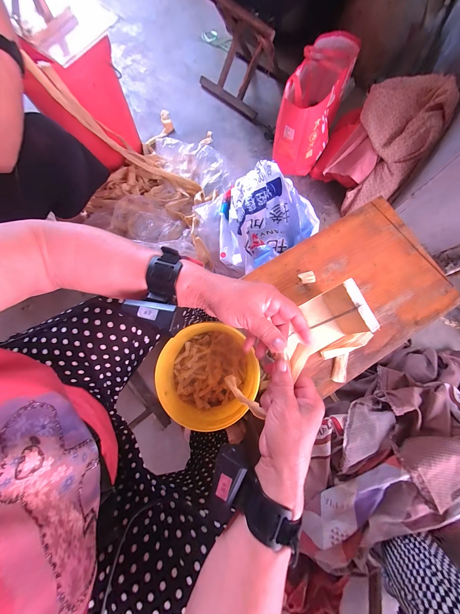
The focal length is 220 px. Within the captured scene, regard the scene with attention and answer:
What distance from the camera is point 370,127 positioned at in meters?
0.64

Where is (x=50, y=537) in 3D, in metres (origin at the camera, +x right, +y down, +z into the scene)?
(-0.143, 0.184, 0.172)

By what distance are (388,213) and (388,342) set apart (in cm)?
23.8

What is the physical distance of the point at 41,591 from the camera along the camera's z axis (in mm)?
146

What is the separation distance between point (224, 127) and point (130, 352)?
104.2cm

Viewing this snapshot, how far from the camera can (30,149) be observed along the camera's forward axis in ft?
1.65

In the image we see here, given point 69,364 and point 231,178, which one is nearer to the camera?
point 69,364

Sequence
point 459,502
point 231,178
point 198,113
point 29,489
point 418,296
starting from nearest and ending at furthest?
point 29,489, point 418,296, point 459,502, point 231,178, point 198,113

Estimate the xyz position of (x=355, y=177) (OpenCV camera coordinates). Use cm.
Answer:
(42.0, -43.1, 72.4)

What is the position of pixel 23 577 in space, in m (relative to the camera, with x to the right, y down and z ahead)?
(-0.135, 0.177, 0.141)

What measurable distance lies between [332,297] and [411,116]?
0.67 metres

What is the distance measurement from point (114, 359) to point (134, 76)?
1.26 metres

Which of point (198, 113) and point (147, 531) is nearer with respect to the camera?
point (147, 531)

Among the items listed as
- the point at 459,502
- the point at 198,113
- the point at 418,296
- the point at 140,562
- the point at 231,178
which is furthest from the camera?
the point at 198,113

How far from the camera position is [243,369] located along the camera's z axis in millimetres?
682

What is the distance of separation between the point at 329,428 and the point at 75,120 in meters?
1.00

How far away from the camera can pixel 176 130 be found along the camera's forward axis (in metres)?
0.93

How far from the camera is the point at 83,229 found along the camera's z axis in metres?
0.25

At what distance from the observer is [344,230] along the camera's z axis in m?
0.40

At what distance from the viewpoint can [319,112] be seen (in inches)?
24.50

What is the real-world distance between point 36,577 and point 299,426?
8.87 inches

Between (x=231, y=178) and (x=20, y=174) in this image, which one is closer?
(x=20, y=174)

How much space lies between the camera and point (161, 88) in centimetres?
94.0
